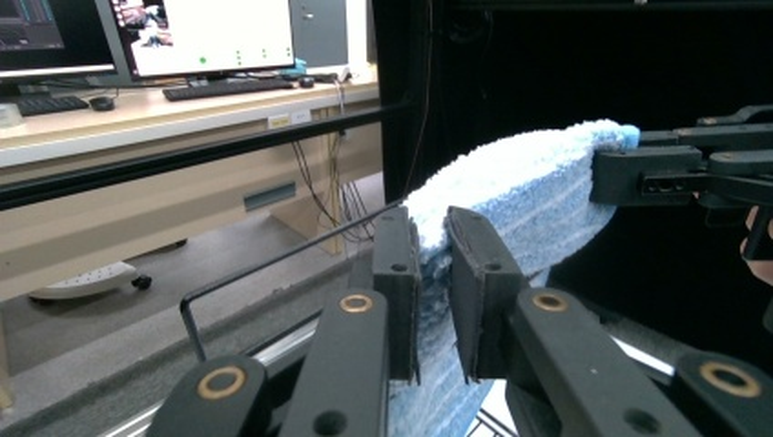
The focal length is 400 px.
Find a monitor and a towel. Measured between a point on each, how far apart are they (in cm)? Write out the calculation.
Monitor: at (186, 39), depth ~ 141.1 cm
Towel: at (546, 212), depth ~ 15.3 cm
Offset across the image ~ 101.2 cm
Depth offset = 141.1 - 15.3 = 125.8 cm
Distance = sqrt(offset across the image**2 + depth offset**2) = sqrt(101.2**2 + 125.8**2) = 161.5 cm
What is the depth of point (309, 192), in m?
1.606
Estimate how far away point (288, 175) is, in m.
1.519
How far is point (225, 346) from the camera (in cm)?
134.2
